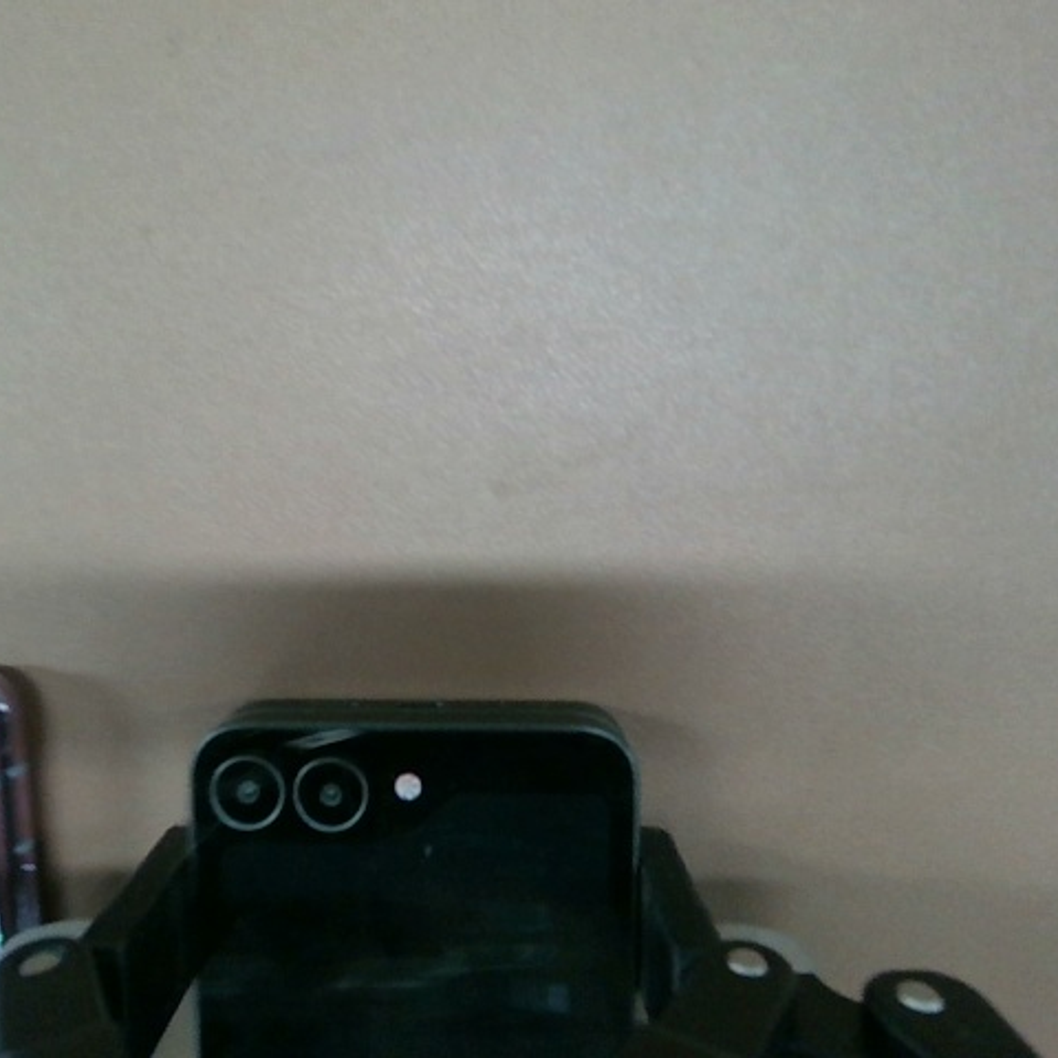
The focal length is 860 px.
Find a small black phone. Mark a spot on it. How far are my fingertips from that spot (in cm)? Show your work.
Where the fingertips would meet: at (418, 861), depth ≈ 16.4 cm
Small black phone: at (417, 865), depth ≈ 12.6 cm
Forward = object depth − fingertip depth = 12.6 − 16.4 = -3.8 cm
Right of the fingertips ≈ 0.2 cm
Down from the fingertips ≈ -1.4 cm
Straight-line distance = √(forward² + right² + down²) = √((-3.8)² + 0.2² + (-1.4)²) = 4.1 cm
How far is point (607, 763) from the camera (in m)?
0.12
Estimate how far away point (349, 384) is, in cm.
14.3
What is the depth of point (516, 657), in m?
0.14
